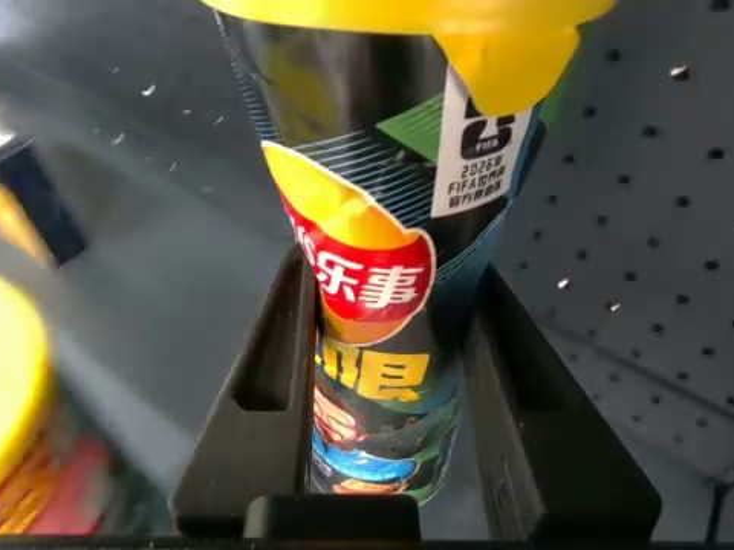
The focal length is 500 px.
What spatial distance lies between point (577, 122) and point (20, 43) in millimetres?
499

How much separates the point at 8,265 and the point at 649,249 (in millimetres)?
490

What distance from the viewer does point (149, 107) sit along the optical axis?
1.324ft

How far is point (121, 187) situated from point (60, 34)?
0.14 metres

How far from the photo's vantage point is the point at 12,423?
120mm

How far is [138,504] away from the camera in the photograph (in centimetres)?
18.2

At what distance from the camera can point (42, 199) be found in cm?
35.4

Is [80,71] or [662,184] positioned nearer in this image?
[662,184]

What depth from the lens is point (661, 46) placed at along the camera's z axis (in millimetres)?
203

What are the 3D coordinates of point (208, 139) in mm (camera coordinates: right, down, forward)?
(-125, -107, 389)

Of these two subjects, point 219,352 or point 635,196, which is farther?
point 219,352

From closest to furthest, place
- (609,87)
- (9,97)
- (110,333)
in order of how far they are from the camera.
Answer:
(609,87) < (110,333) < (9,97)

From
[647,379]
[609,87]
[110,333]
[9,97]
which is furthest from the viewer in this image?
[9,97]

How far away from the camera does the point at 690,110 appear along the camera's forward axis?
21.2 cm

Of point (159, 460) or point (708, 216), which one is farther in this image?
point (159, 460)

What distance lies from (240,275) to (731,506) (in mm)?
379

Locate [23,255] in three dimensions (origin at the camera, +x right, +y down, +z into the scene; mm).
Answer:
(-307, -17, 432)

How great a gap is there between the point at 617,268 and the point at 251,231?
0.940 ft

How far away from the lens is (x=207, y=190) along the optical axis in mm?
431

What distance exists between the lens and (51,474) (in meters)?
0.13

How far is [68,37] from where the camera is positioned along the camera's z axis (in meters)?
0.41

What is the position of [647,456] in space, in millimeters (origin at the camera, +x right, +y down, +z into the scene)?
(183, 119, 330)

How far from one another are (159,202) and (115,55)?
134mm
